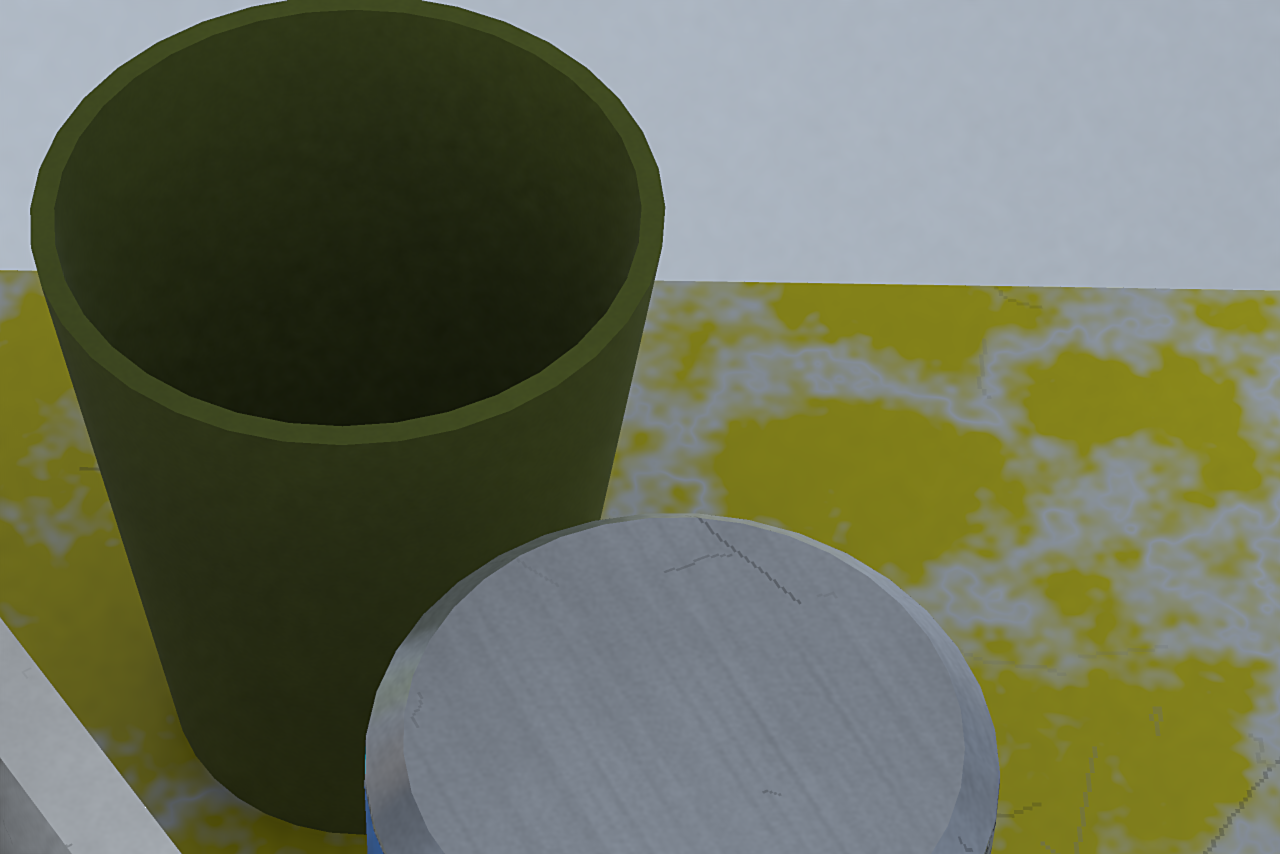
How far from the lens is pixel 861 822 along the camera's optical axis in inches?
15.24

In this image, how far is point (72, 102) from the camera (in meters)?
1.513

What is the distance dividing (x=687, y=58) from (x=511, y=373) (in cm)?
101.4

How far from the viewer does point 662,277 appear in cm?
145.8

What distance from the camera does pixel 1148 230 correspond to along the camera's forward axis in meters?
1.482

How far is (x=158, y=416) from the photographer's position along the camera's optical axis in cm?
46.0

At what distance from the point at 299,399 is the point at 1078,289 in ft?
0.441

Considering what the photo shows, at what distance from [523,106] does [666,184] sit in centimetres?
98.7

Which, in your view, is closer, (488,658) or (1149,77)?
(488,658)

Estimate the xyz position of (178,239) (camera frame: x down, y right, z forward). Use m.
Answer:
(-0.025, -0.062, 0.516)

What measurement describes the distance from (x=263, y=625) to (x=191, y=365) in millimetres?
53

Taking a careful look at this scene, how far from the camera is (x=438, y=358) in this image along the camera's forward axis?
54.2 centimetres

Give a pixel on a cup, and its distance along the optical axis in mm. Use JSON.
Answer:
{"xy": [339, 297], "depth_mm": 536}

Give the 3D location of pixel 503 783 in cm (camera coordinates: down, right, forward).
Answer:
(3.6, -1.4, 38.9)

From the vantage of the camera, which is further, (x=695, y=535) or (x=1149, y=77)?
(x=1149, y=77)

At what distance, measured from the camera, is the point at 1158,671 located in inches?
21.92

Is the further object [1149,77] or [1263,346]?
[1149,77]

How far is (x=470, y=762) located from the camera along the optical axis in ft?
1.282
